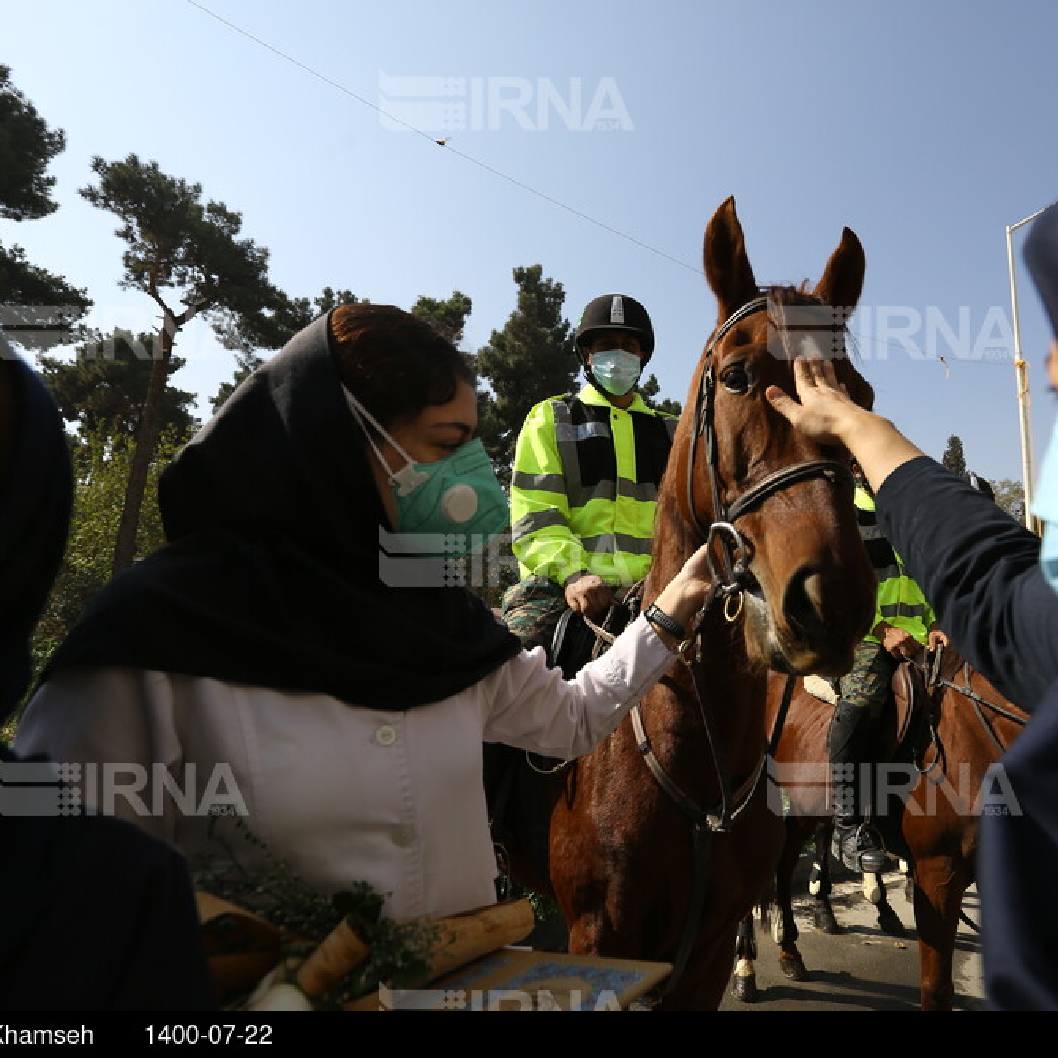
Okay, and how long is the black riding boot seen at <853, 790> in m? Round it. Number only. 0.4
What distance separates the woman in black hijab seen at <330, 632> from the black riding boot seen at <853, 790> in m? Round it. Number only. 1.7
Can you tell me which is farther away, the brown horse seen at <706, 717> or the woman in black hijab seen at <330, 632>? brown horse
